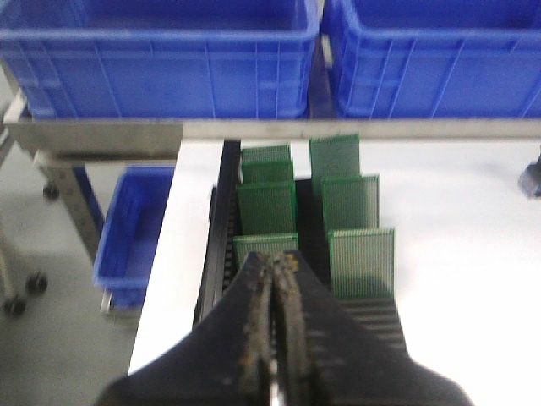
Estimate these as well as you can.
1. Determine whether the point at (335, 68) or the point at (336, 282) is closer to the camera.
the point at (336, 282)
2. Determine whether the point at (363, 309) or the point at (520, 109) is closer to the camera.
the point at (363, 309)
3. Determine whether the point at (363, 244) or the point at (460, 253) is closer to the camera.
the point at (363, 244)
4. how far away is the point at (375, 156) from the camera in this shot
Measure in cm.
61.7 centimeters
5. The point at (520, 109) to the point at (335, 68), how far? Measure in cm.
28.4 centimeters
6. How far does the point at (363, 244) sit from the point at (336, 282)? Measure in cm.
4.8 centimeters
